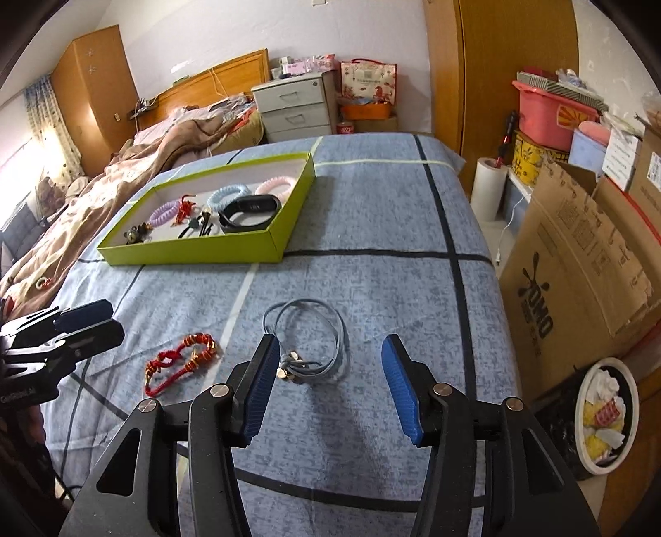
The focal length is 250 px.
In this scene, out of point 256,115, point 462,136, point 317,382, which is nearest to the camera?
point 317,382

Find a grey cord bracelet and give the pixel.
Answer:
[314, 339]

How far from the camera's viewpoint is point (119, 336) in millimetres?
121

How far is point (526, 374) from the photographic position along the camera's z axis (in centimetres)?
46.0

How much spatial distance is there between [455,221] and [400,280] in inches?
3.36

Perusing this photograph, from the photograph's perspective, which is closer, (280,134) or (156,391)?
(156,391)

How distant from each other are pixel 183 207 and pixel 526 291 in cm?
74.3

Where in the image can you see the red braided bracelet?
[182,362]

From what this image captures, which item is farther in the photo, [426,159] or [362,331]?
[426,159]

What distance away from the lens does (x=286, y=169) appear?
0.932ft

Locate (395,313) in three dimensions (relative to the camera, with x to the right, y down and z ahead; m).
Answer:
(0.041, 0.022, 0.150)

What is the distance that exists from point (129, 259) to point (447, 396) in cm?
31.6

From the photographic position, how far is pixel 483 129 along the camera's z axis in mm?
724

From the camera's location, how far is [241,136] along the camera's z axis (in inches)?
43.16

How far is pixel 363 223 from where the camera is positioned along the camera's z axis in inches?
8.34

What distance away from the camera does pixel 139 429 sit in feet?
0.16

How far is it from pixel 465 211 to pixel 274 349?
7.99 inches

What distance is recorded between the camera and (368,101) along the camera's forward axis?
4.149 ft

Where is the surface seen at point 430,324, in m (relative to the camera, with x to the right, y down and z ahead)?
(0.061, 0.028, 0.142)
